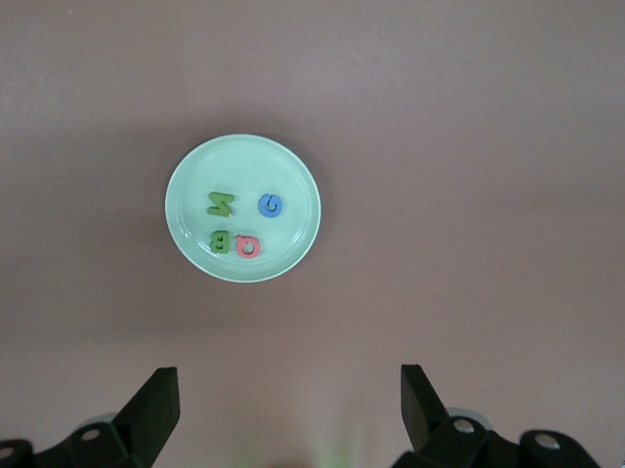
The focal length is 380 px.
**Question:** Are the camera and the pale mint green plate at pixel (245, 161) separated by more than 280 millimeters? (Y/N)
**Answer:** Y

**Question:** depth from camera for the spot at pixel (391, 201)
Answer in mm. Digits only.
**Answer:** 521

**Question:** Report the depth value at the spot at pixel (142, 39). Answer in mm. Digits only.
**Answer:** 433

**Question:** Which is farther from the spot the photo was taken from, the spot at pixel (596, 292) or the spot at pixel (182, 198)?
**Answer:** spot at pixel (596, 292)

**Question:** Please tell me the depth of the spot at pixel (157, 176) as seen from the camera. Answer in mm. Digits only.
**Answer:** 487

